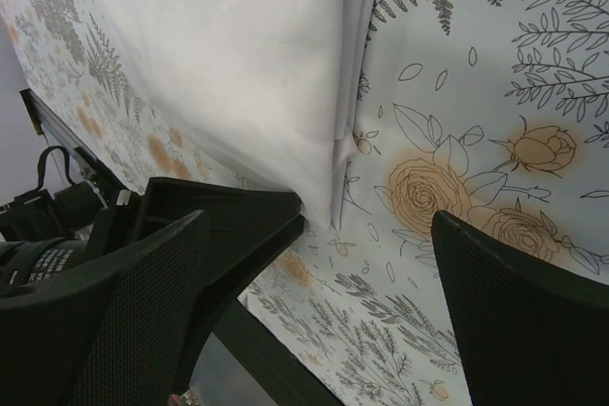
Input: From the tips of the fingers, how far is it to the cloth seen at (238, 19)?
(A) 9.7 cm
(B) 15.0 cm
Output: (A)
